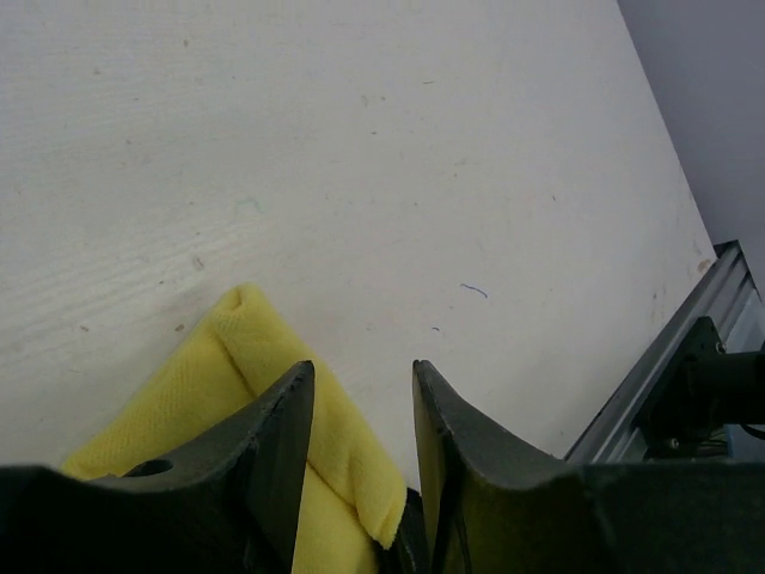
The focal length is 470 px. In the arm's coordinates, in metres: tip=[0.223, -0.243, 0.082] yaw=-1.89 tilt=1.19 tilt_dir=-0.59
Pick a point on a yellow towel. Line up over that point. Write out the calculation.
Yellow towel: pixel (243, 346)
Where the gripper would land: (274, 381)
Gap right in the image: about -0.027 m
Gap up in the image: about 0.010 m
Image right, in the arm's axes = (cos(yaw), sin(yaw)) = (cos(-1.89), sin(-1.89)) = (-0.314, -0.949)
Image up, in the arm's axes = (-sin(yaw), cos(yaw)) = (0.949, -0.314)
Move = gap right * image right + gap up * image up = -0.027 * (-0.314, -0.949) + 0.010 * (0.949, -0.314) = (0.018, 0.022) m
New position = tip + move = (0.223, -0.243) + (0.018, 0.022) = (0.241, -0.221) m
Length of the move = sqrt(0.018^2 + 0.022^2) = 0.028 m
Lined up already (within 0.02 m)? 0.028 >= 0.02, so no
